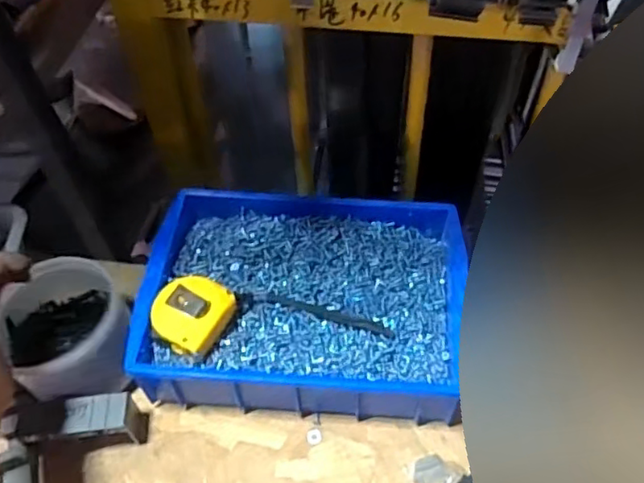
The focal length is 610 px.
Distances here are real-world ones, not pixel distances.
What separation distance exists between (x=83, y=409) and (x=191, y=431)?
0.097 m

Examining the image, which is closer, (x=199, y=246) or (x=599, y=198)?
(x=199, y=246)

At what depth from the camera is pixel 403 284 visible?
60.6cm

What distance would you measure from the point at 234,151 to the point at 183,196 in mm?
322

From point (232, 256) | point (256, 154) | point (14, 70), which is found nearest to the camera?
point (14, 70)

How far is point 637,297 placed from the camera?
765 millimetres

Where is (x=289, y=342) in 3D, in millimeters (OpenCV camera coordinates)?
(-29, 92, 562)

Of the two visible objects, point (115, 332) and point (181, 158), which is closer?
point (115, 332)

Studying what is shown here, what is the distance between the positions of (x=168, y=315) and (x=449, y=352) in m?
0.251

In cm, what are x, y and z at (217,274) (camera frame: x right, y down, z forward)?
(-10.0, 3.1, 59.6)

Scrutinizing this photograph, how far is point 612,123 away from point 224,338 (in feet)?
1.800

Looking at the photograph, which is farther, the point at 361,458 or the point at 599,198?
the point at 599,198

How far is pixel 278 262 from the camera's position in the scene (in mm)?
612

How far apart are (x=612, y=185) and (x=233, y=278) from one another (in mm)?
507

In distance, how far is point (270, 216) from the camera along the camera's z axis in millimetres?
646

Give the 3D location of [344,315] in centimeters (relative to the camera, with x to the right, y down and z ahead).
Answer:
(2.2, 7.0, 58.2)

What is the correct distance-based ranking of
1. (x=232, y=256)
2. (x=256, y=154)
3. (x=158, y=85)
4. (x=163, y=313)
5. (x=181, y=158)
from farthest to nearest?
(x=256, y=154) → (x=181, y=158) → (x=158, y=85) → (x=232, y=256) → (x=163, y=313)

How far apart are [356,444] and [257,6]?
424 mm

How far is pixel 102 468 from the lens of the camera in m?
0.561

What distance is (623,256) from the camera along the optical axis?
780 mm

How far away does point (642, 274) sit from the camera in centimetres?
76.1

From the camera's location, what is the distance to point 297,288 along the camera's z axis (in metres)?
0.591

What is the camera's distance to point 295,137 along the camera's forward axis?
771 mm
